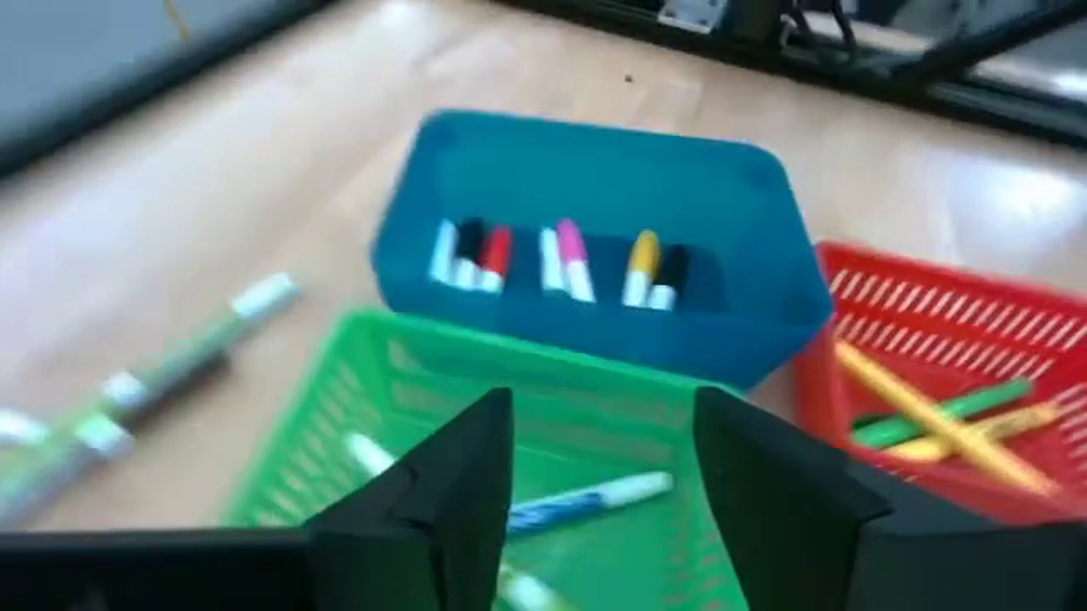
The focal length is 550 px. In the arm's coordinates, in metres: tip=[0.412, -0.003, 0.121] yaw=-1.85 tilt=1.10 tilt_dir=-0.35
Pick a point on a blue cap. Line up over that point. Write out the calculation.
Blue cap: at (585, 499)
Going straight down, the gripper lands at: (532, 582)
Offset right in the picture ≈ 0.020 m
Offset up in the picture ≈ 0.032 m
Picture right, in the arm's axes = (cos(yaw), sin(yaw)) = (cos(-1.85), sin(-1.85)) = (-0.276, -0.961)
Picture up, in the arm's axes = (-sin(yaw), cos(yaw)) = (0.961, -0.276)
Move = offset right × picture right + offset up × picture up = 0.020 × (-0.276, -0.961) + 0.032 × (0.961, -0.276) = (0.025, -0.028) m
Goal = tip + move = (0.412, -0.003) + (0.025, -0.028) = (0.437, -0.031) m
Length of the move = √(0.025² + (-0.028)²) = 0.038 m
Lined up before moving (within 0.02 m)? 0.038 ≥ 0.02, so no
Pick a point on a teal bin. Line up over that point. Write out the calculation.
Teal bin: at (593, 187)
Going straight down, the gripper lands at: (532, 582)
Offset right in the picture ≈ 0.025 m
Offset up in the picture ≈ 0.193 m
Picture right, in the arm's axes = (cos(yaw), sin(yaw)) = (cos(-1.85), sin(-1.85)) = (-0.276, -0.961)
Picture up, in the arm's axes = (-sin(yaw), cos(yaw)) = (0.961, -0.276)
Move = offset right × picture right + offset up × picture up = 0.025 × (-0.276, -0.961) + 0.193 × (0.961, -0.276) = (0.179, -0.077) m
Goal = tip + move = (0.412, -0.003) + (0.179, -0.077) = (0.591, -0.080) m
Length of the move = √(0.179² + (-0.077)²) = 0.195 m
Lined up before moving (within 0.02 m)? 0.195 ≥ 0.02, so no
